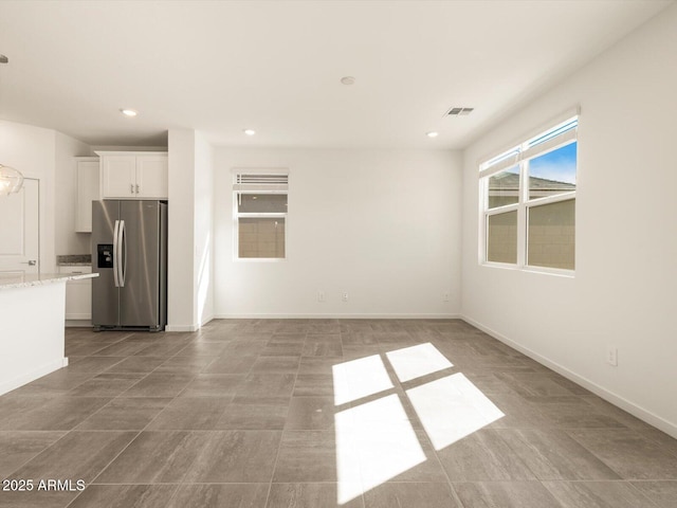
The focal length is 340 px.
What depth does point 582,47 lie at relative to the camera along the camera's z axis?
8.52ft

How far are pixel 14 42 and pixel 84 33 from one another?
63cm

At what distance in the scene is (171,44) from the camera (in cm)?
262

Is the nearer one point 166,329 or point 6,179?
point 6,179

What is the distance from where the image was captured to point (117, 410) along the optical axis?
240 centimetres

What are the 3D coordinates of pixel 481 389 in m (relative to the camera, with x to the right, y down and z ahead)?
(1.16, 1.10, 2.76)

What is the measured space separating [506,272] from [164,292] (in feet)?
14.7

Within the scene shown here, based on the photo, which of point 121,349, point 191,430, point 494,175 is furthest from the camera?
point 494,175

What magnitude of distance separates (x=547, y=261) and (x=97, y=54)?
14.7 ft

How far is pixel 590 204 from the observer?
2.79m

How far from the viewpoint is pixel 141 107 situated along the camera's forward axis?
381 centimetres

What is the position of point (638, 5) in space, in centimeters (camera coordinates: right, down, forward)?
(191, -158, 216)

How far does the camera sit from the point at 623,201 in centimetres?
247

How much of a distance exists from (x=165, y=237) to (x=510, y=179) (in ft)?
15.0

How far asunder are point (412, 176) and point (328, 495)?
481cm

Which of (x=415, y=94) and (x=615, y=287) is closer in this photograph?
(x=615, y=287)

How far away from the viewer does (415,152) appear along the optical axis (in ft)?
18.2

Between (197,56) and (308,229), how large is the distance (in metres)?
3.04

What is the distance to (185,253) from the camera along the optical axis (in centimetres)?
466

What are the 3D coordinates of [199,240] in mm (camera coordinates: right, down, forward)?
(-1980, -188, 4836)

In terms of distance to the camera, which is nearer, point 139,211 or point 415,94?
point 415,94

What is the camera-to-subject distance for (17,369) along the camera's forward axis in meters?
2.80

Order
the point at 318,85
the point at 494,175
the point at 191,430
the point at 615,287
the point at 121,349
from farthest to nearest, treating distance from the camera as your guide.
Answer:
the point at 494,175, the point at 121,349, the point at 318,85, the point at 615,287, the point at 191,430
